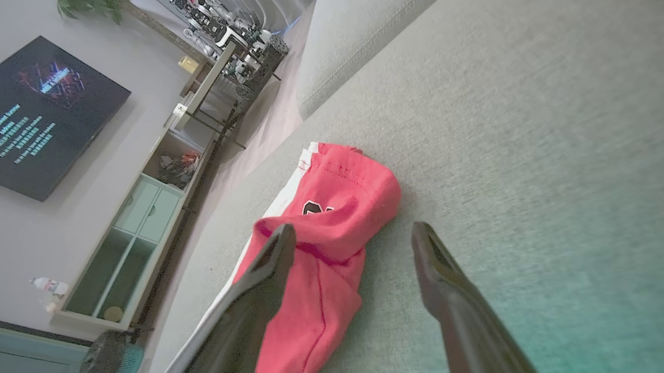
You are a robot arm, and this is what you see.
Query: Can you estimate how far the spot at pixel 660,331 is from the spot at pixel 192,7, in meters?
Result: 2.84
Query: How far is the spot at pixel 660,331 from where the picture was taken, in meters?
Result: 0.08
Query: Could you tell me how far apart the spot at pixel 592,173 and the spot at pixel 103,50 really are, in meters?
Result: 3.42
Query: Depth order question: does the spot at pixel 168,188 come after the spot at pixel 592,173 going away from the camera?
Result: yes
Query: Compare the depth of the spot at pixel 22,164 and the spot at pixel 192,7; which is closer to the camera?
Result: spot at pixel 22,164
